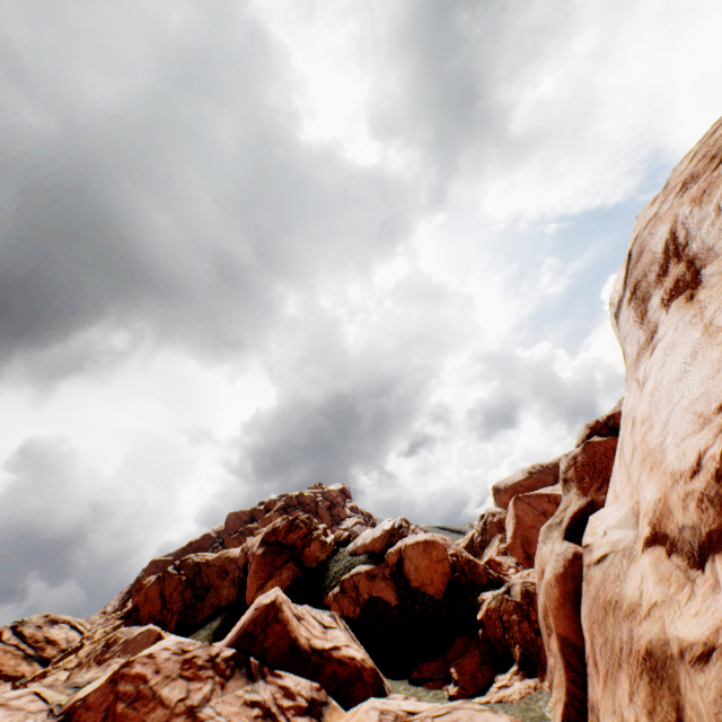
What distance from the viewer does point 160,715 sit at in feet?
34.0

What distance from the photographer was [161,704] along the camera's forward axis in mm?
10633

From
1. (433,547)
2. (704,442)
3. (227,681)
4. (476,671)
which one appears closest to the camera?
(704,442)

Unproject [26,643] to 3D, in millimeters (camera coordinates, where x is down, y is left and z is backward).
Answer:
(49195, 58229, -62844)

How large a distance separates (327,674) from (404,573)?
22759mm

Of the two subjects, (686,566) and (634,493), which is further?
(634,493)

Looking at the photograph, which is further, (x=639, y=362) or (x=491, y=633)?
(x=491, y=633)

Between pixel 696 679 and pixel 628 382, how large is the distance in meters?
7.01

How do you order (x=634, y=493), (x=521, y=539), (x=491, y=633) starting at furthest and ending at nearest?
(x=521, y=539) > (x=491, y=633) > (x=634, y=493)

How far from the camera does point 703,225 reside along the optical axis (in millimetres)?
8141

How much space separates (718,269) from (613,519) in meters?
5.63

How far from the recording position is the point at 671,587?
5.19 metres

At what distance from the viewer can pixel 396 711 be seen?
10.5 m

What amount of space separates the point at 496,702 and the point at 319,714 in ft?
53.4

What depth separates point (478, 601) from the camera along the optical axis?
3047cm

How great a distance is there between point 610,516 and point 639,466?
5.95 ft

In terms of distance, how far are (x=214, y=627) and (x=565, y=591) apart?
5232 centimetres

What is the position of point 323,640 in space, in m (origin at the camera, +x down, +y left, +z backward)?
(12.69, 1.72, -16.41)

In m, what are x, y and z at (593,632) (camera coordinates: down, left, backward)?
(5.06, -4.34, -6.73)

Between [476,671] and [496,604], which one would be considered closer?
[476,671]

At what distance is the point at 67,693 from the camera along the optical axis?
51.5 feet

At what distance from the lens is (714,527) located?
4.66 meters

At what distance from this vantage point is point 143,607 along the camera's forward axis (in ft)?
187
